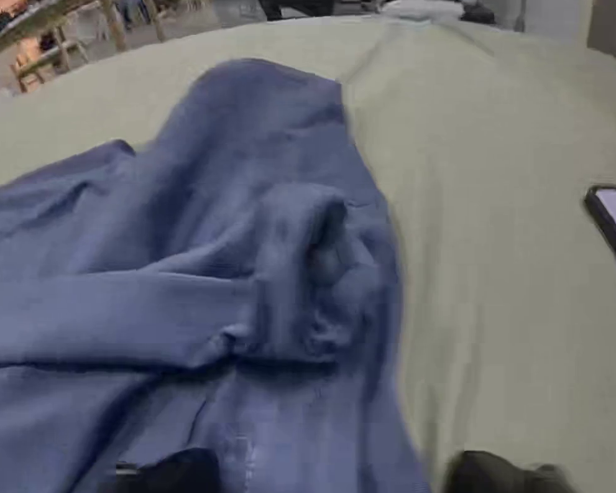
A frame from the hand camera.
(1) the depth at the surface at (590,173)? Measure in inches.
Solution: Measured from the camera, the surface at (590,173) is 7.4 in away.
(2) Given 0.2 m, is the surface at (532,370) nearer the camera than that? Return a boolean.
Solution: true
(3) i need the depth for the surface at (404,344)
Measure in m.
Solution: From where the picture was taken, the surface at (404,344) is about 0.120 m away.
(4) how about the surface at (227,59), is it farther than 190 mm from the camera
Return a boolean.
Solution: true
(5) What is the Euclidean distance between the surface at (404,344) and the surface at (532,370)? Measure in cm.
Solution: The estimated distance from the surface at (532,370) to the surface at (404,344) is 4.9 cm.
